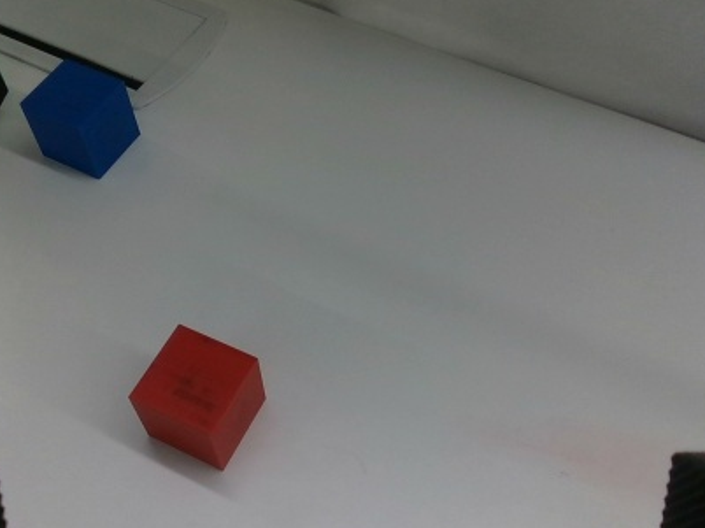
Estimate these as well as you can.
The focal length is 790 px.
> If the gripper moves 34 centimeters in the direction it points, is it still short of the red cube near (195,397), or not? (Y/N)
N
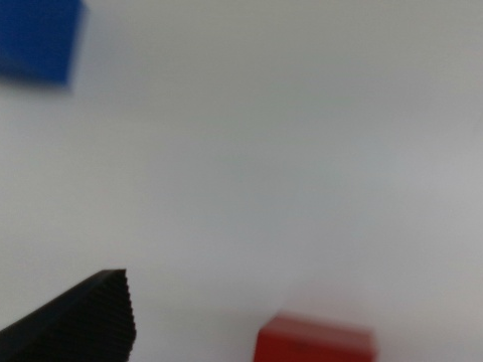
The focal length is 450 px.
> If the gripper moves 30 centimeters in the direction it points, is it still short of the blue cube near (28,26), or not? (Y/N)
N
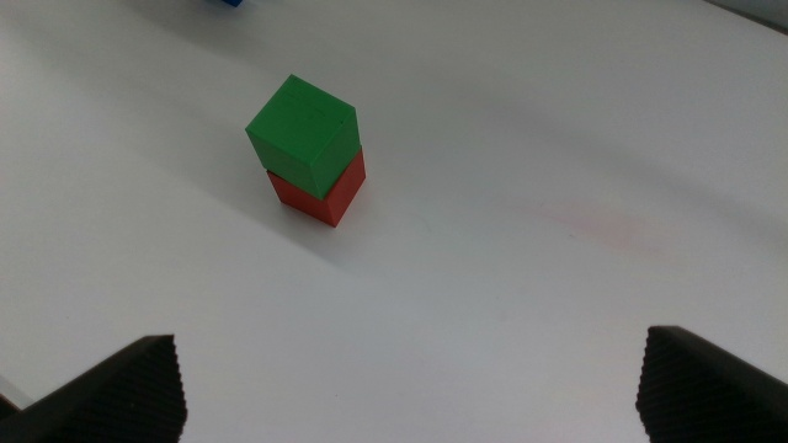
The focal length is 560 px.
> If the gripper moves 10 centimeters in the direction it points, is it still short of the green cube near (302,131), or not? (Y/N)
Y
